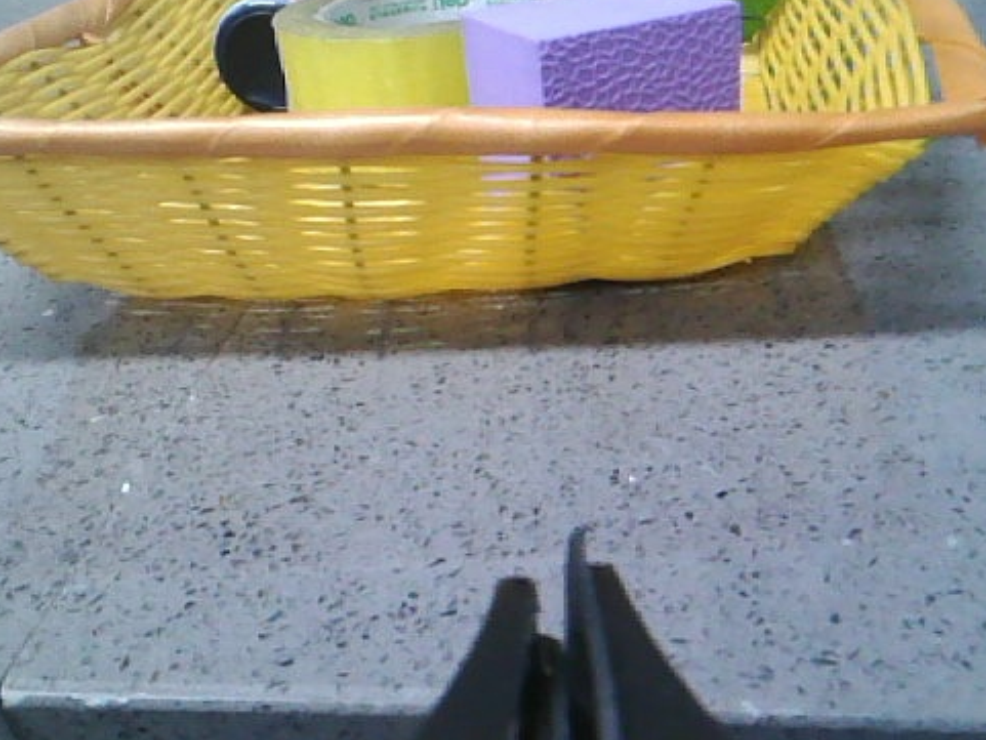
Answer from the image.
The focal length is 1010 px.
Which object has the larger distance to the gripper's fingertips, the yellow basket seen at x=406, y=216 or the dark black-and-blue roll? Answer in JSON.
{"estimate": "dark black-and-blue roll"}
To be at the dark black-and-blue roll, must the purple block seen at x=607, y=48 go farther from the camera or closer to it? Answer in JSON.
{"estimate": "farther"}
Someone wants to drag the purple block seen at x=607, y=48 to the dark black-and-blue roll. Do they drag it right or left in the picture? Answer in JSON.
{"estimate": "left"}
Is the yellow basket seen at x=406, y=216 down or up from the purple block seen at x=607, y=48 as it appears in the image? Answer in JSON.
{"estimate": "down"}
